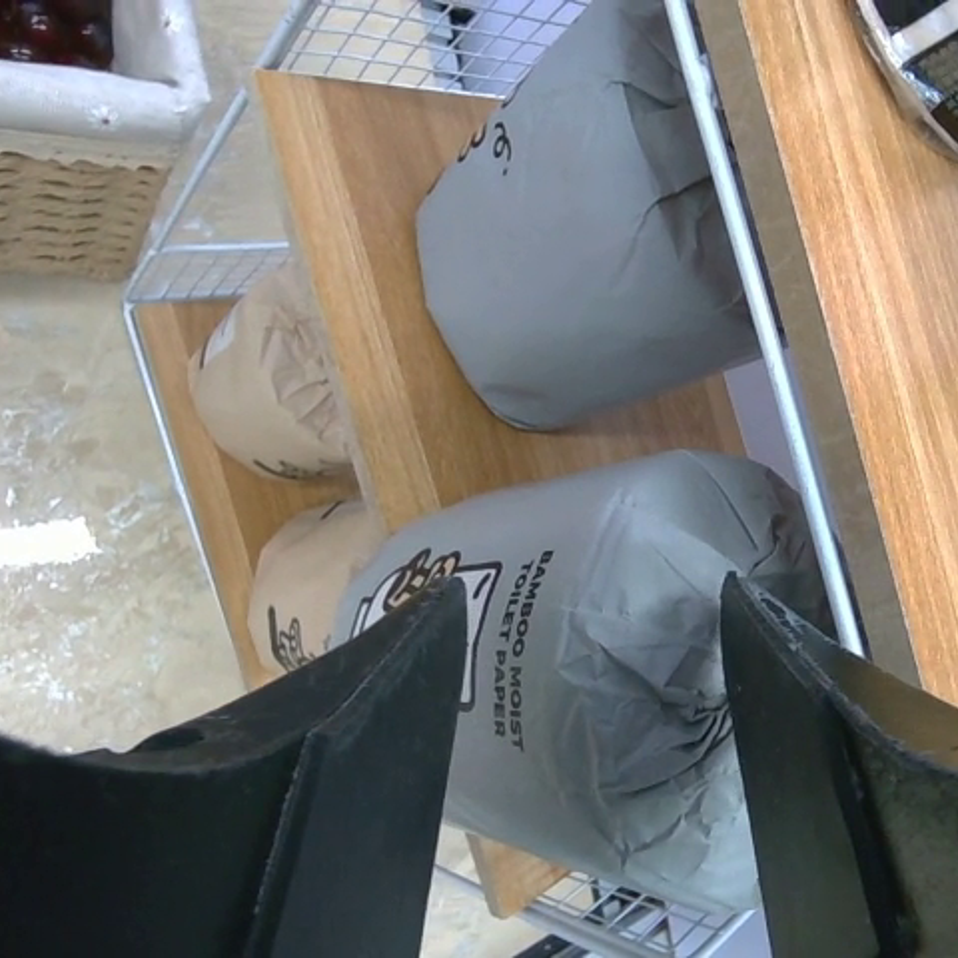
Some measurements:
- Would a robot that picked up the grey-wrapped paper towel roll located at (585, 290) and carried it to the tan paper-wrapped towel roll located at (260, 384) need to move it farther from the camera or closer to the camera?
= farther
- In the picture, would the wicker fruit basket located at (60, 154) be moved right or left to get to the tan paper-wrapped towel roll located at (260, 384)?
= right
- Horizontal direction for moving the tan paper-wrapped towel roll located at (260, 384) to the grey-wrapped paper towel roll located at (585, 290)? (left/right)
= right
